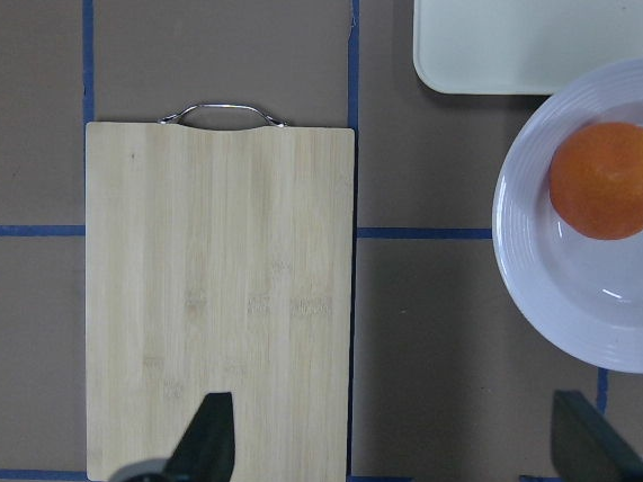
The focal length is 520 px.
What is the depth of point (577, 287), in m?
0.462
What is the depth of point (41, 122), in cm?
47.5
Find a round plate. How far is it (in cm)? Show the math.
Location: (618, 303)
Endpoints: (598, 69), (598, 365)
Size in the image = 365 − 69 = 296 px
Physical size ≈ 24.6 cm
Distance = focal length × physical size / size in the image = 520 × 24.6 / 296 = 43.2 cm
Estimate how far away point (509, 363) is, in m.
0.491
